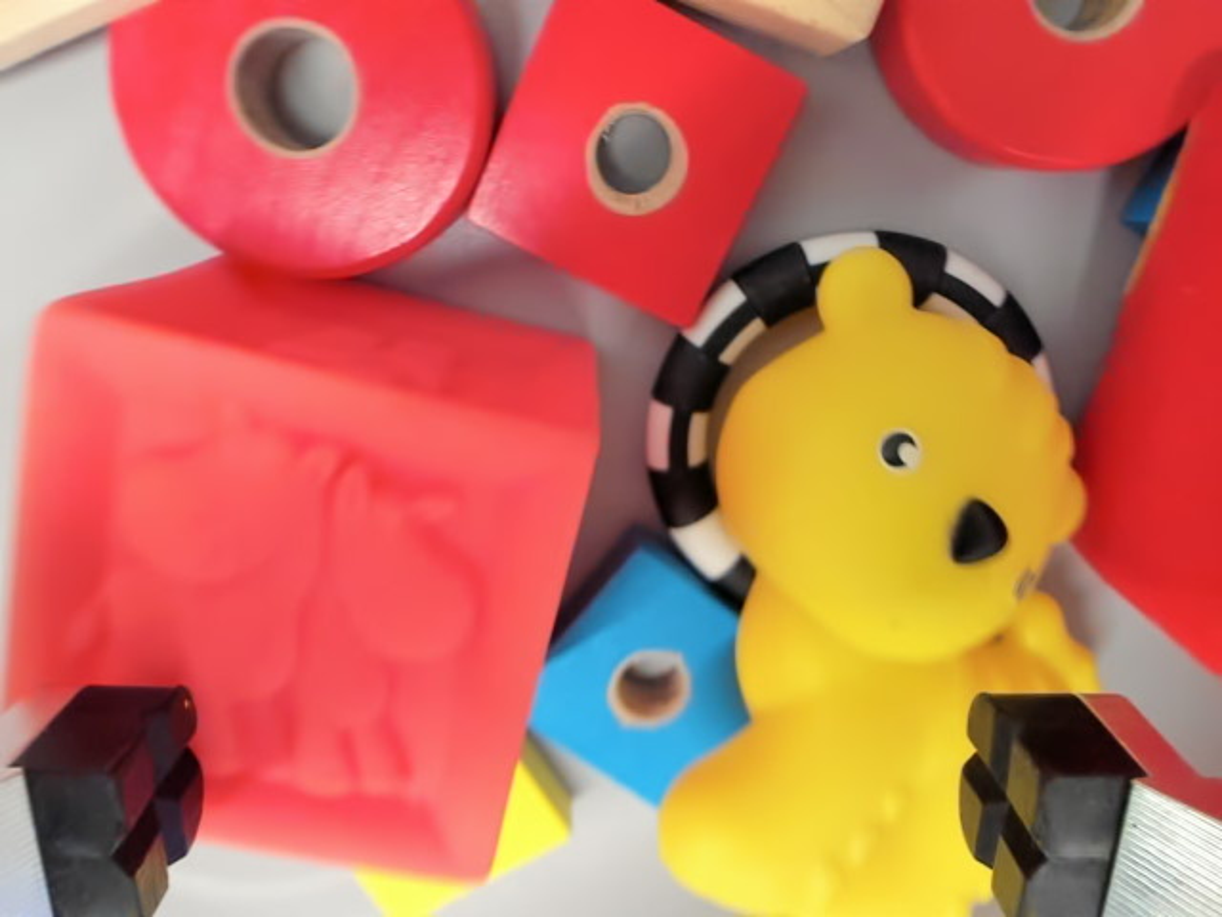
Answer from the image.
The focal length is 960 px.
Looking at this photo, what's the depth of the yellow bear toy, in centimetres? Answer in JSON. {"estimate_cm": 11}
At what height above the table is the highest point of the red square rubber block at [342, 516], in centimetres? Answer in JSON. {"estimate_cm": 5}
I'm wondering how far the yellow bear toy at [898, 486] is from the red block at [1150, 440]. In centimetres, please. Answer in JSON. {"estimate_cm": 4}
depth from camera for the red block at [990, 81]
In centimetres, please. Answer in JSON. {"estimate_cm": 12}
